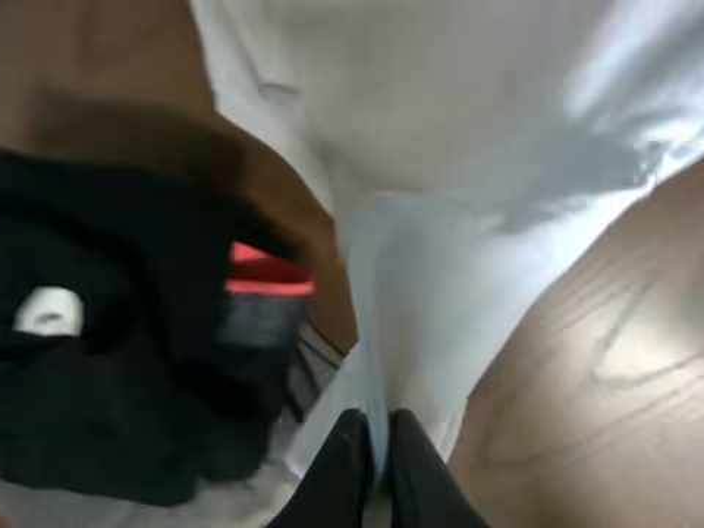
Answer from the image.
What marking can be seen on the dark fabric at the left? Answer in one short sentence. It has a small white patch on it.
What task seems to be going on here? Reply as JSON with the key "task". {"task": "lifting or moving a thin, pale, flexible sheet or bag"}
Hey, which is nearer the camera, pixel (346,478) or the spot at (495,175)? Pixel (346,478).
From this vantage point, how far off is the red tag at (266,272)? 13.6 in.
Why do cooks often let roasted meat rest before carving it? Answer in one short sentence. Resting helps the meat keep more of its juices when it is cut.
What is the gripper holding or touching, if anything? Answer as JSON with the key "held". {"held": "a thin, whitish, shiny sheet or bag that looks like plastic"}
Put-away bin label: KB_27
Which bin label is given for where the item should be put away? KB_27
